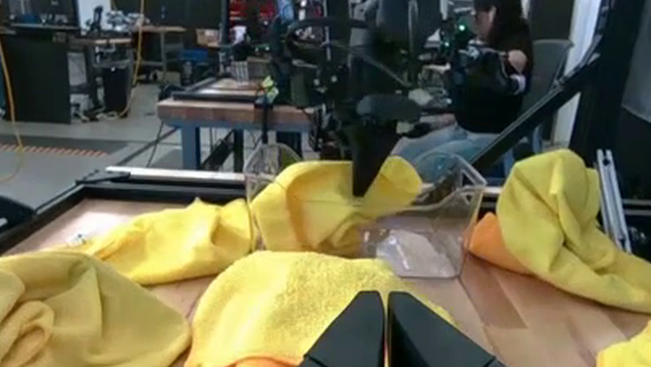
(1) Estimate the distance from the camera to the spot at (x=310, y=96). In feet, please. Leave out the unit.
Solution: 1.8
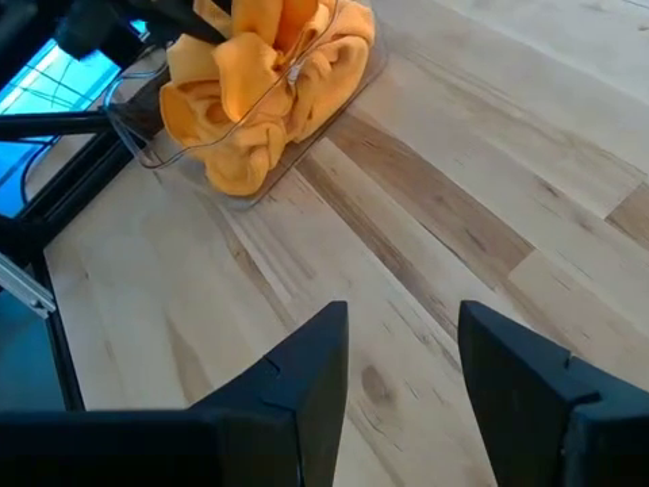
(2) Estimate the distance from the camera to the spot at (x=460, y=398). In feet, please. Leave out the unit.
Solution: 0.9
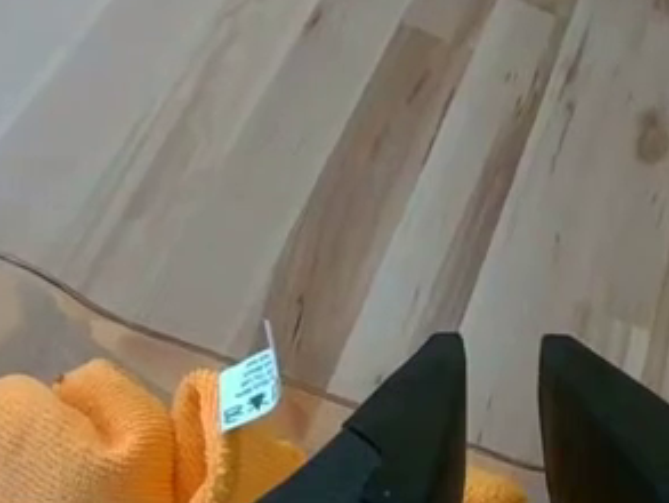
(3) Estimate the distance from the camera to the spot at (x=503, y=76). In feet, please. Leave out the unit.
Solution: 1.3
